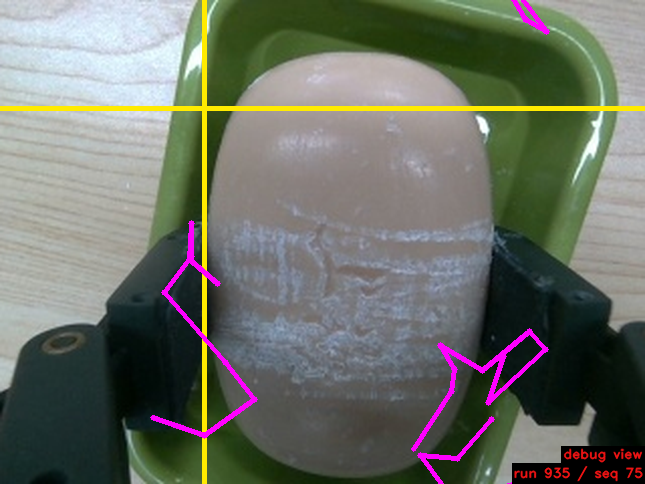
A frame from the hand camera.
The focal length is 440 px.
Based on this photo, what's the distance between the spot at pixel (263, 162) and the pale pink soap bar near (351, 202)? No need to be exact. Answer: Roughly 16 mm.
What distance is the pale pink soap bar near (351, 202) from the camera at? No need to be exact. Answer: About 70 mm from the camera.
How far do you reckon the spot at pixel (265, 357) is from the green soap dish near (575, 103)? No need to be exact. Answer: I get 84 mm.
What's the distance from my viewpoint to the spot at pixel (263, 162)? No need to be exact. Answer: It's about 71 mm away.
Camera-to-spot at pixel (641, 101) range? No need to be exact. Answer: Roughly 126 mm from the viewpoint.
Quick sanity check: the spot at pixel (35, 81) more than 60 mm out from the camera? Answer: yes
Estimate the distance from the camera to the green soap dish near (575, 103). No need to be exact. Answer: I'd estimate 95 mm.
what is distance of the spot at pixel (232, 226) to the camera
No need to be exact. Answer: 76 mm or so.
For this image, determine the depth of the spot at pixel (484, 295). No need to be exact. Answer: It's roughly 85 mm from the lens.
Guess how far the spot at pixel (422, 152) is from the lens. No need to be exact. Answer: The spot at pixel (422, 152) sits about 71 mm away.
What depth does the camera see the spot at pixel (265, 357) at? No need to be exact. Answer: Depth: 78 mm.
